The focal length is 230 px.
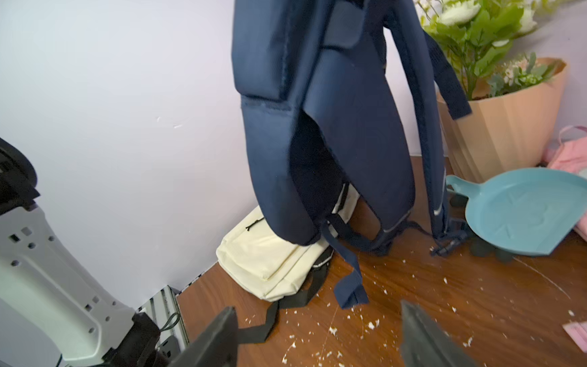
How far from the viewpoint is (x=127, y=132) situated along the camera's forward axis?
55.6 centimetres

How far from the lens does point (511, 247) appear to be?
12.27 inches

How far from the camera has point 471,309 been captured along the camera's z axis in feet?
1.021

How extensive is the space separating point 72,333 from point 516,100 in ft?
2.346

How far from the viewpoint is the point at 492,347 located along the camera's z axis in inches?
10.64

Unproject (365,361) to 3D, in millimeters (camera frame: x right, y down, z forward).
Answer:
(104, 238, 314)

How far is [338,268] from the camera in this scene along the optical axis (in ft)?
1.544

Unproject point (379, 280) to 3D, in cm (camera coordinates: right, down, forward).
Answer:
(16.0, 16.7, 40.8)

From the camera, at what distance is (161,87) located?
0.568 m

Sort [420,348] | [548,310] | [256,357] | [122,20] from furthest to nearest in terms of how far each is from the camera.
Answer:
[122,20] → [256,357] → [548,310] → [420,348]

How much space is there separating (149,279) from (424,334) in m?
0.756

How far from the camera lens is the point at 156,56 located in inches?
21.76

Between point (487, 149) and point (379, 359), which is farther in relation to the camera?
point (487, 149)

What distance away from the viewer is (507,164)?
0.418m

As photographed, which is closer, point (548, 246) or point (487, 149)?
point (548, 246)

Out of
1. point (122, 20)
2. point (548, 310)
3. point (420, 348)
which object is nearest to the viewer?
point (420, 348)

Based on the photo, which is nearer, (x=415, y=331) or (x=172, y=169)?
(x=415, y=331)

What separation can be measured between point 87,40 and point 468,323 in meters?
0.840

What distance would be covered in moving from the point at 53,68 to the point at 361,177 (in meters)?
0.642

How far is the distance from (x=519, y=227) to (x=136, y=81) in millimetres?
796

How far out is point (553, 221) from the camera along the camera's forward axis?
315 millimetres

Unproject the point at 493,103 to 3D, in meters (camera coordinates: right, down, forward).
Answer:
(0.341, -0.127, 0.371)

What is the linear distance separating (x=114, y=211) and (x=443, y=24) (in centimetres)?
81.2
